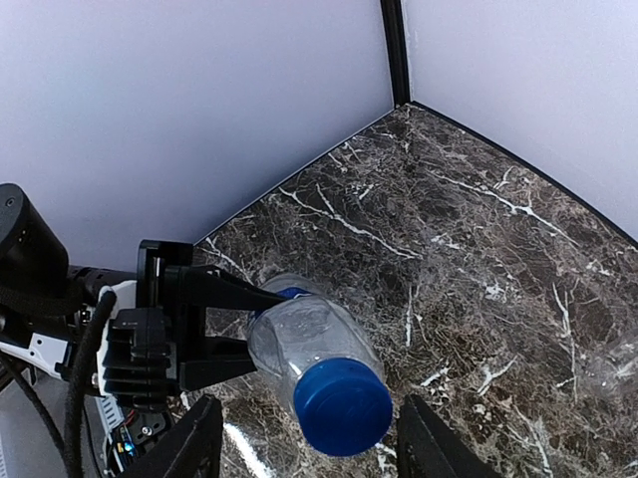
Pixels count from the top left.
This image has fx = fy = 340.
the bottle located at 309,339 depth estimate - 13.7 cm
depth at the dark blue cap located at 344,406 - 9.6 cm
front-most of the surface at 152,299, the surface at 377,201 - the surface at 152,299
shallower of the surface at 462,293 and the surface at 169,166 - the surface at 462,293
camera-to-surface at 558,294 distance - 38.3 cm
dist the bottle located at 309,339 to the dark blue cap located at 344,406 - 4.4 cm
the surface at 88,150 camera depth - 41.9 cm
